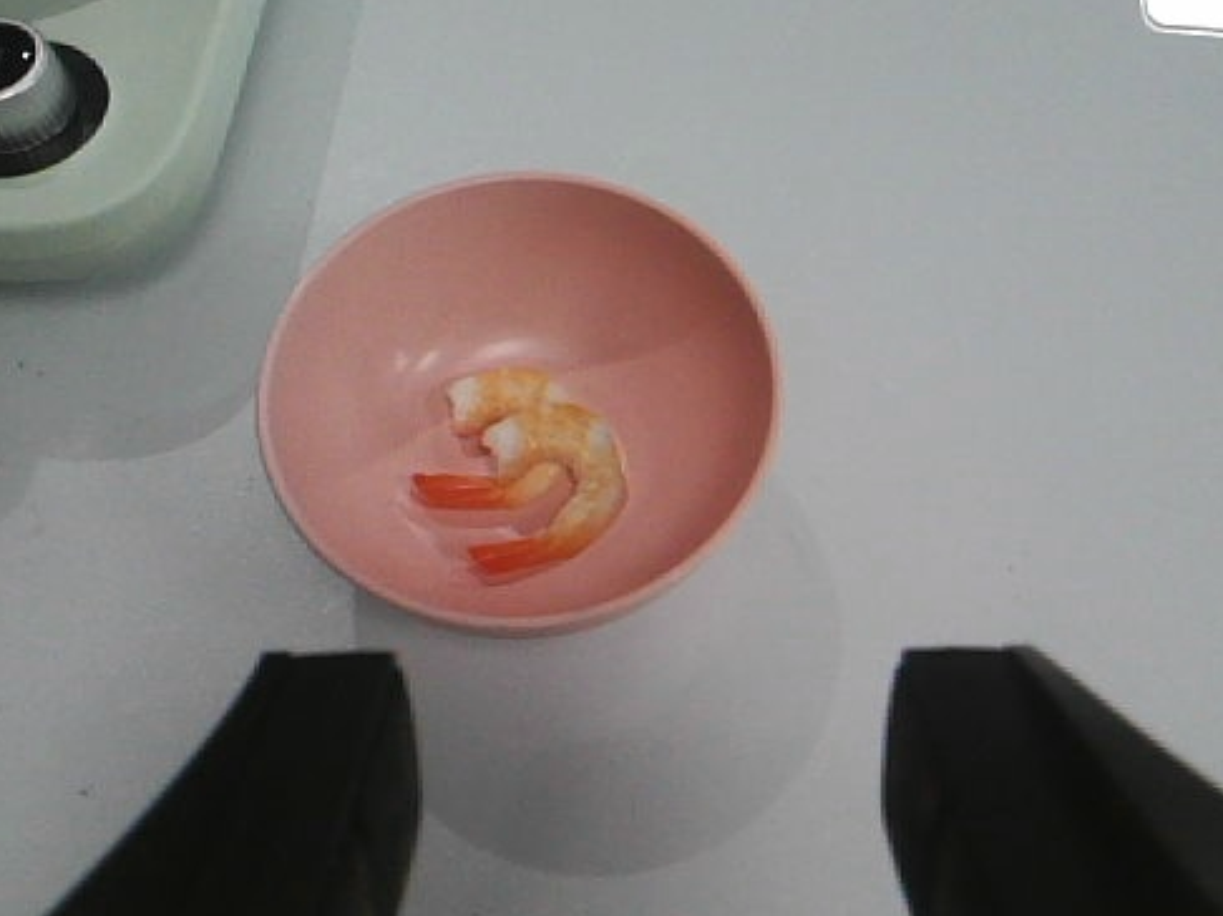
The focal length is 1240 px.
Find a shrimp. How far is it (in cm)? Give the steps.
Location: (547, 439)
Opposite edges: (489, 425), (576, 552)
Span in the image = sqrt((576 - 489)^2 + (552 - 425)^2) = 154 px
Real span ≈ 4.4 cm
Distance from the camera = focal length * real span / span in the image = 1240 * 4.4 / 154 = 35.4 cm
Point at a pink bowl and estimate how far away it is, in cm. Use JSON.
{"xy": [569, 275], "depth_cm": 36.8}
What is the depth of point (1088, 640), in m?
0.354
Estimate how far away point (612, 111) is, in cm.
44.2
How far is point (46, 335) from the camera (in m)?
0.393
